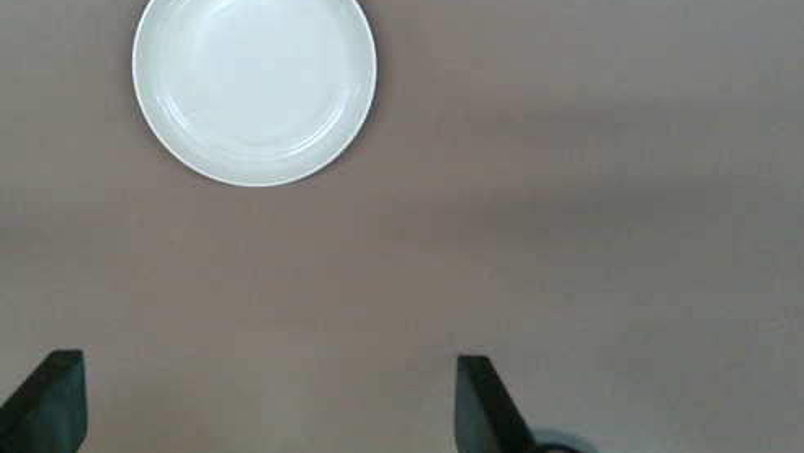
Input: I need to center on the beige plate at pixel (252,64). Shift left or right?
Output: Left
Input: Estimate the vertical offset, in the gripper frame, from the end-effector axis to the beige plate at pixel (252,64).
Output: 78 millimeters up
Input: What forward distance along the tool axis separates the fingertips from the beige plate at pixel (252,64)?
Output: 383 millimeters
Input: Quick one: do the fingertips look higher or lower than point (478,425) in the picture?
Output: Higher
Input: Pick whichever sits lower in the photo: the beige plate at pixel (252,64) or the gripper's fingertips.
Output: The gripper's fingertips
